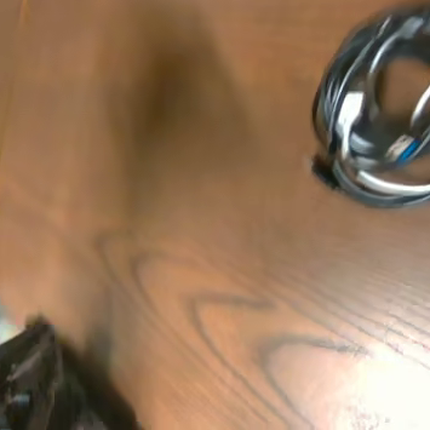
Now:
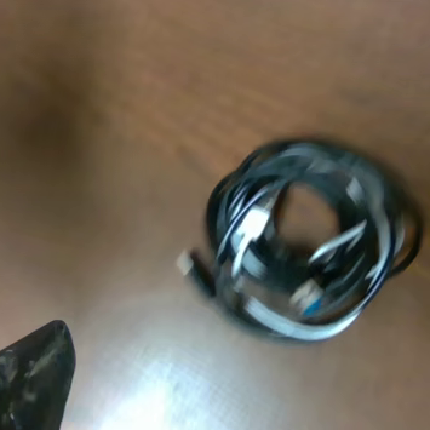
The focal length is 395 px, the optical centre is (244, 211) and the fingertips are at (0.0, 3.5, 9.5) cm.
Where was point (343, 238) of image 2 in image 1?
[429, 90]
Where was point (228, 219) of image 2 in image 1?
[327, 112]
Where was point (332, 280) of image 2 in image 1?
[426, 129]
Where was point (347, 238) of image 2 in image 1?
out of view
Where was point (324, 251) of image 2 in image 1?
[419, 109]
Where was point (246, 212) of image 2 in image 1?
[341, 100]
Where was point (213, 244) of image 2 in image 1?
[322, 139]
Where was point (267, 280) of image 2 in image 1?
[374, 152]
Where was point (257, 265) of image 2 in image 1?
[365, 144]
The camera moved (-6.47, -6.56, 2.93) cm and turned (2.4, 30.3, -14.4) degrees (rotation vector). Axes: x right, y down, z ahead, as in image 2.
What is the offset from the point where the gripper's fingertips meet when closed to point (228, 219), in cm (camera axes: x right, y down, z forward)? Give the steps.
In image 1: (327, 112)
Lens distortion: small
With the camera's turn undone = (327, 112) rotated by (-2.4, -30.3, 14.4) degrees = (136, 125)
Shift in y = 125 - 219 = -94 px
Pixels from centre = 125 - 211 = -86 px
Depth = (focal length * move down - pixels from centre * move ahead) / shift = (395 * (-6.56) - (-86) * 2.93) / (-94) = (-2591.2 - (-251.98)) / (-94) = -2339.22 / (-94) = 24.9 cm
Right of the camera = (x - centre x) * depth / focal length = (228 - 244) * 24.9 / 395 = -1.0 cm
Down from the camera = (y - centre y) * depth / focal length = (219 - 211) * 24.9 / 395 = 0.5 cm
From the fingertips = (right, down, depth) - fingertips = (-1.0, 0.5, 24.9) - (0.0, 3.5, 9.5) = (-1.0, -3.0, 15.4) cm
Would closing now pinch that exact spot? no
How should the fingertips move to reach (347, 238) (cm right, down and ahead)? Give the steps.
In image 1: out of view, so can't triangulate
Depth ≈ 23.5 cm
Right of the camera = (x - centre x) * depth / focal length = (347 - 244) * 23.5 / 395 = 6.1 cm
Down from the camera = (y - centre y) * depth / focal length = (238 - 211) * 23.5 / 395 = 1.6 cm
From the fingertips = (right, down, depth) - fingertips = (6.1, 1.6, 23.5) - (0.0, 3.5, 9.5) = (6.1, -1.9, 14.0) cm
Would closing now pinch that exact spot? no
